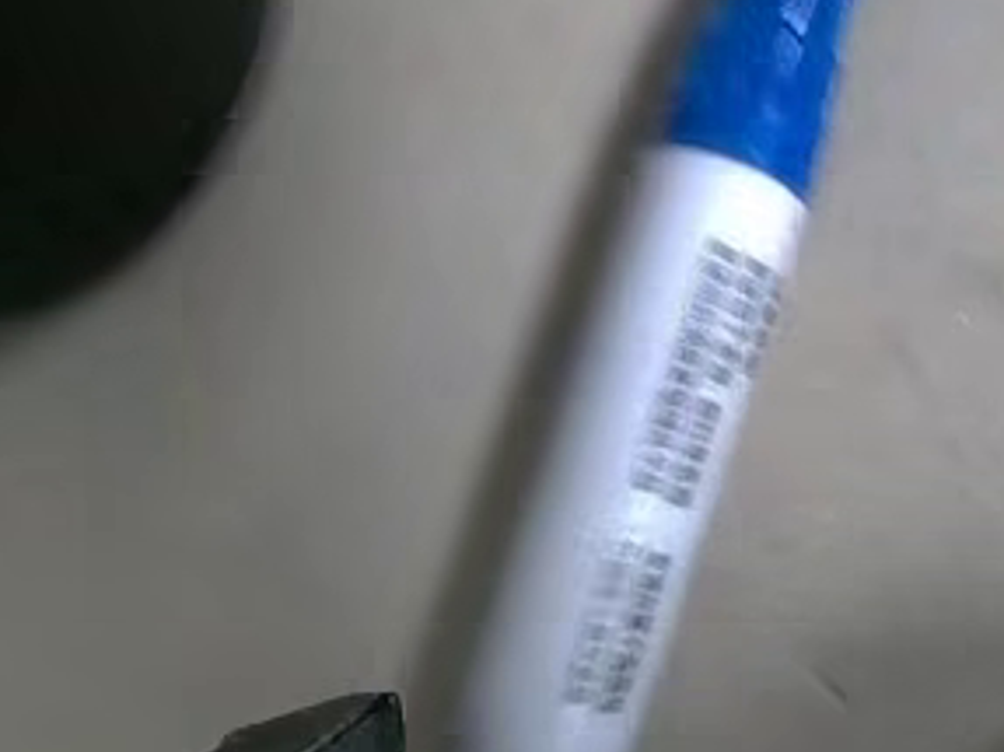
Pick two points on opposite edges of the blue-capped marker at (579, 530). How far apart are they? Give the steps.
Physical size: about 1.4 cm
Edges: (520, 512), (690, 566)
Size in the image = sqrt((690 - 520)^2 + (566 - 512)^2) = 178 px
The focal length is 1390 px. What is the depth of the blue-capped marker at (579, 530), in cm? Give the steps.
Depth = focal length * physical size / size in the image = 1390 * 1.4 / 178 = 10.9 cm
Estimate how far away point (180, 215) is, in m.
0.128
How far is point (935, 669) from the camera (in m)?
0.114
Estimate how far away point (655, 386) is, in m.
0.109
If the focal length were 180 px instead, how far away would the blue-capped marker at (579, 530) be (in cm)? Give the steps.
Depth = focal length * physical size / size in the image = 180 * 1.4 / 178 = 1.4 cm
